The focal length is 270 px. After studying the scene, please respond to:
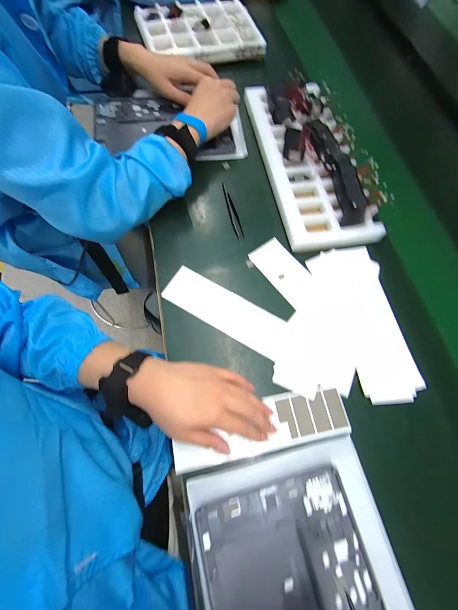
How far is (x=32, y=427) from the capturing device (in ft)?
0.71

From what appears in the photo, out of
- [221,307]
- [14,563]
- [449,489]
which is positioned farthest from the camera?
[221,307]

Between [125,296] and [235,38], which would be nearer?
[235,38]

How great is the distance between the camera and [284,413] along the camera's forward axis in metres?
0.34

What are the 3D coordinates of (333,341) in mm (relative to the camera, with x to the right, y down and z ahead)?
(147, 52, 378)

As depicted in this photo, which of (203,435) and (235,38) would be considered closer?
(203,435)

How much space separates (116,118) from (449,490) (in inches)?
30.94

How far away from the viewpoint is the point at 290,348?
37.6cm

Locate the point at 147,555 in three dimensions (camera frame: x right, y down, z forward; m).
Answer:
(-0.107, 0.332, 0.357)

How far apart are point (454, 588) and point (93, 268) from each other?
77.2cm

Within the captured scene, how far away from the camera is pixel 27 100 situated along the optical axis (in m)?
0.27

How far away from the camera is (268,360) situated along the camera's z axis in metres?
0.36

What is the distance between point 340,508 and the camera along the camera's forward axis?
305 mm

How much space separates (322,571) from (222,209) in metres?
0.48

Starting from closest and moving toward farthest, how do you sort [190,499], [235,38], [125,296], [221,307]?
[190,499]
[221,307]
[235,38]
[125,296]

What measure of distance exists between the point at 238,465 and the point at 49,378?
0.774ft

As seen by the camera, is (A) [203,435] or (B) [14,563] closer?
(B) [14,563]

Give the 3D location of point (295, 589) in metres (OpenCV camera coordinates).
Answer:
(0.069, 0.295, 0.279)

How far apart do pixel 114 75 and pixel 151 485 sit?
2.438 feet

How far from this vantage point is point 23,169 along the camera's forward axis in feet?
0.95

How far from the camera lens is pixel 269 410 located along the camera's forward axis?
1.117 feet

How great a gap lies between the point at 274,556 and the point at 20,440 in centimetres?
27.5

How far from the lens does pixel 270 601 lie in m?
0.28
